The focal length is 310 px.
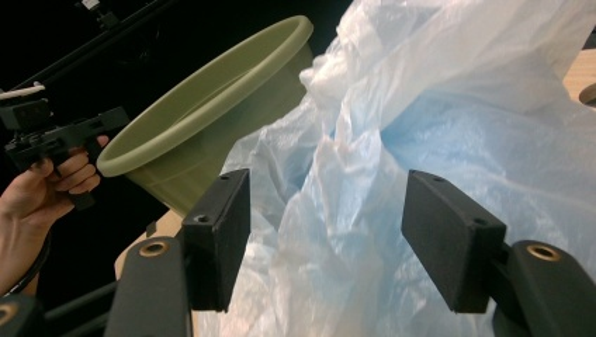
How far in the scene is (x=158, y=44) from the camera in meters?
1.04

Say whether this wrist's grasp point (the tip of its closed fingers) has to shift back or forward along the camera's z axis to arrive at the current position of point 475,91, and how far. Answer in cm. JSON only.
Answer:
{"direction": "forward", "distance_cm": 2.7}

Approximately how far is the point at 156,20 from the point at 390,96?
1116 millimetres

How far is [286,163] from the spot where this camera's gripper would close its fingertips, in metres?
0.07

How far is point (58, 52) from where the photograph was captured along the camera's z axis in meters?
0.90

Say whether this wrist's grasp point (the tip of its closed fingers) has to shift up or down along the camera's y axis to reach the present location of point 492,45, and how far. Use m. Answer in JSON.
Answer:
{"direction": "up", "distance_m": 0.062}

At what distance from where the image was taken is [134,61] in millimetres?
1015

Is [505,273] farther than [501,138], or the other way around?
[501,138]

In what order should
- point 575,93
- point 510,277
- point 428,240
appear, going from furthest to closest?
point 575,93
point 428,240
point 510,277

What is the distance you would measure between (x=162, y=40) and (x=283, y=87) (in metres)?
1.02

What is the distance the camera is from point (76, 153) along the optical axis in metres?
0.40

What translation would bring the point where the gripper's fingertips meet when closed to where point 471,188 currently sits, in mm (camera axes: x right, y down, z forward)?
(56, 1, 1)

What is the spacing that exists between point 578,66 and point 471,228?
406mm

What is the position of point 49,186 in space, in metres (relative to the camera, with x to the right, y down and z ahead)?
(-0.328, 0.024, 0.402)

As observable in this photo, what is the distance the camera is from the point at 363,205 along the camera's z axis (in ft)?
0.38

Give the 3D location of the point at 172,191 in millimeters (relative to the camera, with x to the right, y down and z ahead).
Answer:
(-94, 17, 228)

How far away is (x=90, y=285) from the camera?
98.5cm

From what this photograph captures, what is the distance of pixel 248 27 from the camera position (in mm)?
1187

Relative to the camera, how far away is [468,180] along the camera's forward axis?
117 mm

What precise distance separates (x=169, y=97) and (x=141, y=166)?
165 millimetres

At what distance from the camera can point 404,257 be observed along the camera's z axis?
0.11 metres

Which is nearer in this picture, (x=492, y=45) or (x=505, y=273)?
(x=505, y=273)

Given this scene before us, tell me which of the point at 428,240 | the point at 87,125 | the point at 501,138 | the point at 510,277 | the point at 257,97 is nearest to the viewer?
the point at 510,277

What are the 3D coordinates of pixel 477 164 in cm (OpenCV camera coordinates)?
(7.3, -0.1, 12.4)

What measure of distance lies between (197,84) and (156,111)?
0.06 metres

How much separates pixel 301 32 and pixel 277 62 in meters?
0.04

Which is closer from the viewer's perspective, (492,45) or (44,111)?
(492,45)
